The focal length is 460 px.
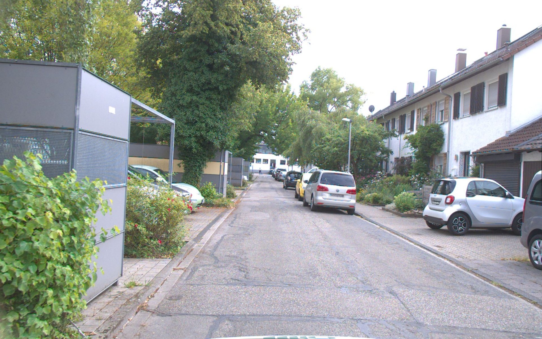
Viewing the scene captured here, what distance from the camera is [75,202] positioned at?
3187 mm

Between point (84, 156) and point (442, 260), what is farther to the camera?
point (442, 260)

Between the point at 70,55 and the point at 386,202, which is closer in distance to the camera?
the point at 70,55

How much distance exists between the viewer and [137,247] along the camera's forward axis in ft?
25.8

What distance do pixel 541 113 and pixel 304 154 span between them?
19.9 meters

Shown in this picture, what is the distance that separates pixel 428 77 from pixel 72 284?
1468 inches

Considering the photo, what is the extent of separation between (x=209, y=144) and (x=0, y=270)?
16436 millimetres

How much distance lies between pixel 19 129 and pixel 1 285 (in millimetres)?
1924

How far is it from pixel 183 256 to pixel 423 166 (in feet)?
64.9

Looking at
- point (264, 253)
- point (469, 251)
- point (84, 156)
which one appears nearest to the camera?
point (84, 156)

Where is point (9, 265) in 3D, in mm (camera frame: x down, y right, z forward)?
(556, -1566, 2685)

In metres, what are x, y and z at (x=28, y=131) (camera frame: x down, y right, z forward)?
(-0.30, -2.23, 4.11)

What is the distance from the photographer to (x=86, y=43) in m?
6.13

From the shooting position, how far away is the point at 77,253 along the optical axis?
3.21m

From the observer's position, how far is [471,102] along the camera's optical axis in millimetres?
20677

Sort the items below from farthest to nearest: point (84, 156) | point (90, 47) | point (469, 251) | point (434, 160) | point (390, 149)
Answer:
point (390, 149)
point (434, 160)
point (469, 251)
point (90, 47)
point (84, 156)

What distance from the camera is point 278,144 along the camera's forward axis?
2219 inches

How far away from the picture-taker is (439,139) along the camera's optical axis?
23414 mm

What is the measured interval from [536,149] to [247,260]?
33.1 ft

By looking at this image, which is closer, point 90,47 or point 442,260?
point 90,47

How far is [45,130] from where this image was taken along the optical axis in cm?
411

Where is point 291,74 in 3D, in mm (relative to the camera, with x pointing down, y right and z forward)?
(-3693, 663, 19075)

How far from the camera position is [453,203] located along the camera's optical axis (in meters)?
12.7
